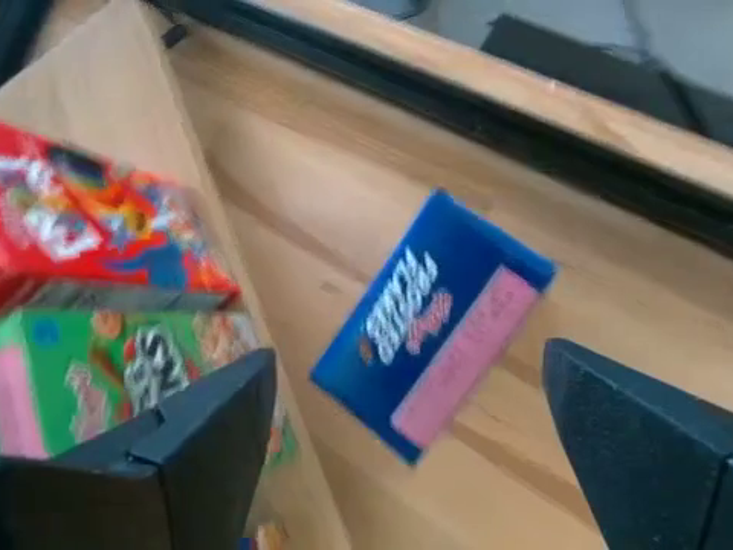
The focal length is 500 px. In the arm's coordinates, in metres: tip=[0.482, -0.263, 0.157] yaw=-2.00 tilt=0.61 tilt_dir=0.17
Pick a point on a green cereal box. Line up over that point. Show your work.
Green cereal box: pixel (61, 372)
Going straight down, the gripper lands at: (445, 357)
Offset right in the picture ≈ -0.101 m
Offset up in the picture ≈ -0.005 m
Picture right, in the arm's axes = (cos(yaw), sin(yaw)) = (cos(-2.00), sin(-2.00)) = (-0.416, -0.909)
Picture up, in the arm's axes = (-sin(yaw), cos(yaw)) = (0.909, -0.416)
Move = offset right × picture right + offset up × picture up = -0.101 × (-0.416, -0.909) + (-0.005) × (0.909, -0.416) = (0.037, 0.094) m
New position = tip + move = (0.482, -0.263) + (0.037, 0.094) = (0.519, -0.169) m
Length of the move = √(0.037² + 0.094²) = 0.101 m
Lined up before the move (within 0.02 m)? 0.101 ≥ 0.02, so no
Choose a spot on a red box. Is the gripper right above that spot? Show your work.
Red box: pixel (61, 229)
Going straight down, the gripper lands at: (445, 357)
Offset right in the picture ≈ -0.123 m
Offset up in the picture ≈ 0.041 m
Picture right, in the arm's axes = (cos(yaw), sin(yaw)) = (cos(-2.00), sin(-2.00)) = (-0.416, -0.909)
Picture up, in the arm's axes = (-sin(yaw), cos(yaw)) = (0.909, -0.416)
Move = offset right × picture right + offset up × picture up = -0.123 × (-0.416, -0.909) + 0.041 × (0.909, -0.416) = (0.088, 0.095) m
New position = tip + move = (0.482, -0.263) + (0.088, 0.095) = (0.570, -0.168) m
Length of the move = √(0.088² + 0.095²) = 0.129 m
Lined up (within 0.02 m)? 0.129 ≥ 0.02, so no
